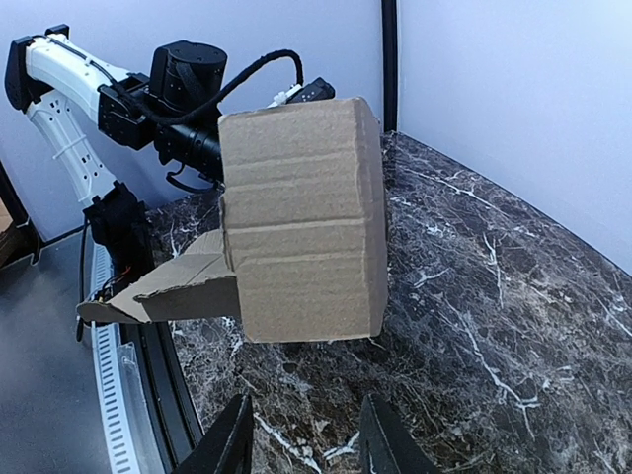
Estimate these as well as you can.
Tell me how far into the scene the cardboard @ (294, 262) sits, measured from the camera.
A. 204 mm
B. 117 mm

B

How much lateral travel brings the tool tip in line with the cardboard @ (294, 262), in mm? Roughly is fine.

5 mm to the left

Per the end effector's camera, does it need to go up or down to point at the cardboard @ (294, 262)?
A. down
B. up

B

